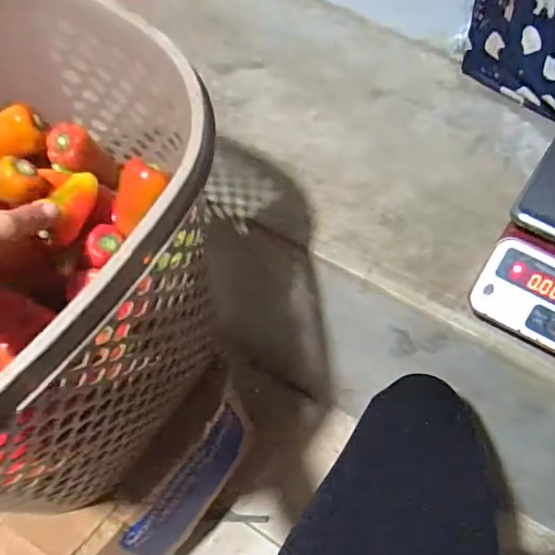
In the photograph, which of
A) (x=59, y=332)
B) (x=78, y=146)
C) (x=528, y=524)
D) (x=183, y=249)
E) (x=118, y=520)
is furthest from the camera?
(x=528, y=524)

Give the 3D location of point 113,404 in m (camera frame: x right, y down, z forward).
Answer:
(-0.152, 0.126, 0.515)

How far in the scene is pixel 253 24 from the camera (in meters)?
0.925

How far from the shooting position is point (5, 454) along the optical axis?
413 mm

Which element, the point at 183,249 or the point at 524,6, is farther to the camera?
the point at 524,6

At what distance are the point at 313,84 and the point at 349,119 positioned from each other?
0.270 feet

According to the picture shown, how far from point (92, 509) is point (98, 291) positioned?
0.416 m

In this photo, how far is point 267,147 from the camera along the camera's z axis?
31.35 inches

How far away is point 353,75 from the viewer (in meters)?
0.831

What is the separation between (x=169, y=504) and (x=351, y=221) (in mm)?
464

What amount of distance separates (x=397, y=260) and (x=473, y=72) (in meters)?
0.364

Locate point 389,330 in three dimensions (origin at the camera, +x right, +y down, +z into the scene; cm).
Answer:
(15.6, 7.6, 70.0)

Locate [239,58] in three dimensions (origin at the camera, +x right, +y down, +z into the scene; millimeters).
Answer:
(-47, -325, 898)

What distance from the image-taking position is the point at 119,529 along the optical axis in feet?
2.137

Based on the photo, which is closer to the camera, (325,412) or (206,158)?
(206,158)

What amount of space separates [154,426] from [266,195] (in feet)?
1.085

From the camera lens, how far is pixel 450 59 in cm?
87.3

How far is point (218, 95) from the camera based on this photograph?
0.880 meters

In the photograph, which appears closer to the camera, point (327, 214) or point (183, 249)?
point (183, 249)

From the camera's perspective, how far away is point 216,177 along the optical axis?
2.471ft

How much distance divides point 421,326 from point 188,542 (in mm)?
564

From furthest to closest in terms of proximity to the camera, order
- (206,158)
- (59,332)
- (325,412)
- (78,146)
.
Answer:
(325,412)
(78,146)
(206,158)
(59,332)

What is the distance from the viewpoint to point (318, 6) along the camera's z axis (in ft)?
3.074
